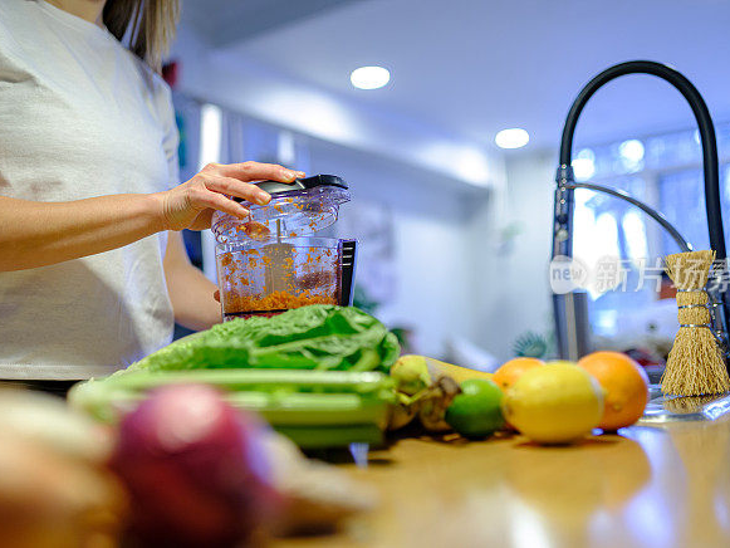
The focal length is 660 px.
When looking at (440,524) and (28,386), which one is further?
(28,386)

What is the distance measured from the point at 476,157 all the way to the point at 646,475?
6713 mm

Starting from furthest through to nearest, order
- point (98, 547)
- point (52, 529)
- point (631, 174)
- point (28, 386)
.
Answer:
point (631, 174)
point (28, 386)
point (98, 547)
point (52, 529)

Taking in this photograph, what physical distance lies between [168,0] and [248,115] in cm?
333

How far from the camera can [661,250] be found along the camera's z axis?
255 inches

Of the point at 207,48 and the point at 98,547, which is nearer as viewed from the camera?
the point at 98,547

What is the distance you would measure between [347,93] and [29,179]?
458 centimetres

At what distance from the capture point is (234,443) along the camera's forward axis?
29 centimetres

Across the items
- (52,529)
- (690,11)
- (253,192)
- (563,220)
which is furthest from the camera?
(690,11)

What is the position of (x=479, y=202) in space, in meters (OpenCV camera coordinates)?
(1.29, -0.81, 7.64)

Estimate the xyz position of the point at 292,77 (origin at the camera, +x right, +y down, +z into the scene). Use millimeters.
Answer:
(-548, -1473, 4949)

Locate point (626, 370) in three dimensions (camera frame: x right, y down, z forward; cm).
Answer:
(28, 10, 74)

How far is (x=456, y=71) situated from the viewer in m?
4.89

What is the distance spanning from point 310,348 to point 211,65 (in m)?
4.03

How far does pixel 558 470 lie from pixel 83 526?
0.38m

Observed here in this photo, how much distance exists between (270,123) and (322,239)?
3997 mm

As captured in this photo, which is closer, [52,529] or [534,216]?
[52,529]

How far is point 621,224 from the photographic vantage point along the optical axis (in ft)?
21.6

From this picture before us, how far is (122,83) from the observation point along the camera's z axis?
1.17 m

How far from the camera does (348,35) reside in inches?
167

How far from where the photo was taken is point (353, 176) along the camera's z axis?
598 cm

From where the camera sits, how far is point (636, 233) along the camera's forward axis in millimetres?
6535

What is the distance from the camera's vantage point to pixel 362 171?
6.10 metres
